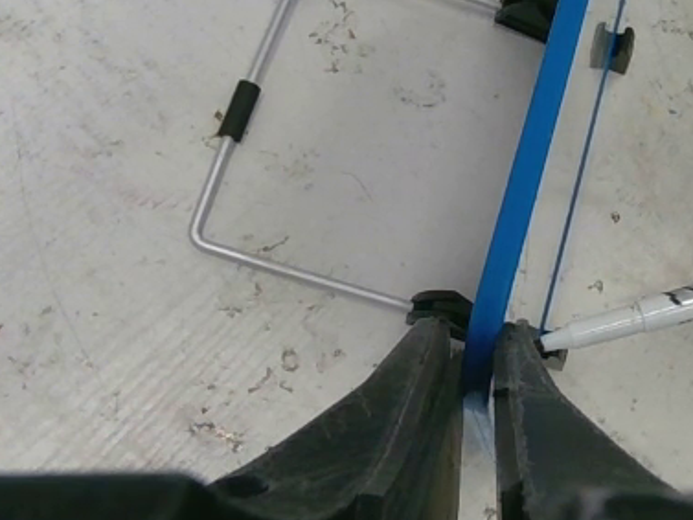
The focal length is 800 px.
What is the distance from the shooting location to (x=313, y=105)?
0.370 meters

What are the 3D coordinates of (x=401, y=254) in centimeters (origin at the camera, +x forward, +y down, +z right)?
(35.8, -0.2, 2.6)

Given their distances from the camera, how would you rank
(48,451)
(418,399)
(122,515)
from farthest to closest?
(48,451) > (418,399) > (122,515)

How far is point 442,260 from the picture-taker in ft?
1.181

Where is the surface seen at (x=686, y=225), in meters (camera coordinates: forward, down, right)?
(0.379, -0.018, 0.172)

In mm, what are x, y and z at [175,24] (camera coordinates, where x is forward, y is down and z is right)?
(371, -104, -73)

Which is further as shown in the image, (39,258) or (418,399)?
(39,258)

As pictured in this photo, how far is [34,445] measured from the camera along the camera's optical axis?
0.323 meters

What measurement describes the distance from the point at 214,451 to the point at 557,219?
0.603 feet

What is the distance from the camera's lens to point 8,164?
34.8 centimetres

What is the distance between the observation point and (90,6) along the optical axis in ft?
1.207

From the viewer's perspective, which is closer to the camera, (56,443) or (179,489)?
(179,489)

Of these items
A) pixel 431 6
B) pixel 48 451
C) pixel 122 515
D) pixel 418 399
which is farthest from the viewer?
pixel 431 6

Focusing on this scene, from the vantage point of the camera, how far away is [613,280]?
368 mm

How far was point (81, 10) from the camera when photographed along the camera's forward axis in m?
0.367

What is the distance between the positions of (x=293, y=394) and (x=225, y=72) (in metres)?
0.145

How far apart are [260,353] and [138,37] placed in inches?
5.84

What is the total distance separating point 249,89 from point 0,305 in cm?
13.1

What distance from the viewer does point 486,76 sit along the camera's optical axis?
1.263 ft

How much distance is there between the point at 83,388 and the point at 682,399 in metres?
0.260

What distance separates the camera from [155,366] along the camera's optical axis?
335 millimetres

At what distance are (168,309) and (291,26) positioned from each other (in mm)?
141
